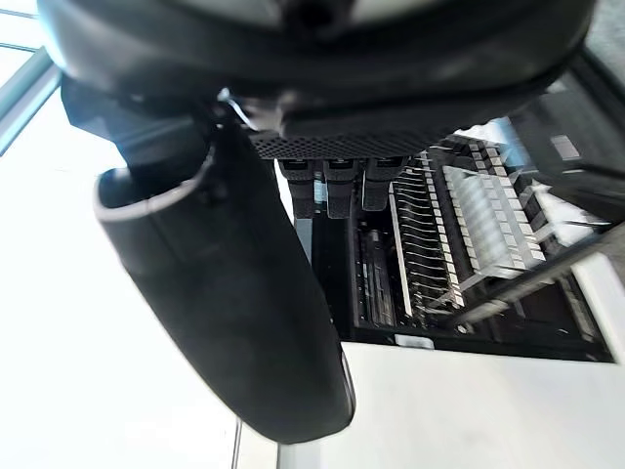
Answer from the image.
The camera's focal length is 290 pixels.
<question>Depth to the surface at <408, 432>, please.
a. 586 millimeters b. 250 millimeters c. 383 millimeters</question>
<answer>c. 383 millimeters</answer>
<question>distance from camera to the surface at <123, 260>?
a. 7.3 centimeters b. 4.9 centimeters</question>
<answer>b. 4.9 centimeters</answer>
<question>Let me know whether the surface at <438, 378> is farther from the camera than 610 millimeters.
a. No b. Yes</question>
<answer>a. No</answer>
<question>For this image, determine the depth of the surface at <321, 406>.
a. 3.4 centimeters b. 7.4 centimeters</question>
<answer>b. 7.4 centimeters</answer>
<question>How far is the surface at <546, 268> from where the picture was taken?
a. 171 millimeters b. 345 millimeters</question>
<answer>b. 345 millimeters</answer>
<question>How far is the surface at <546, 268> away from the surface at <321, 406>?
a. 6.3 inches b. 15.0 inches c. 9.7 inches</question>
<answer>b. 15.0 inches</answer>
